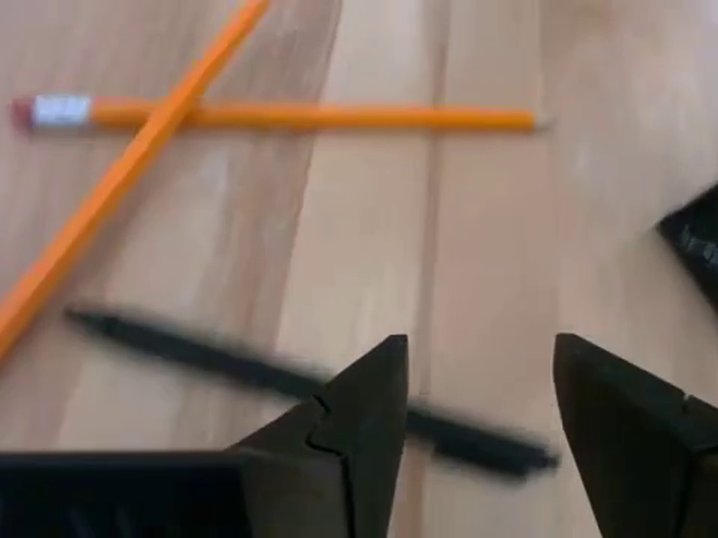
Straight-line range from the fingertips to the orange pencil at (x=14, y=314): 11.5 cm.
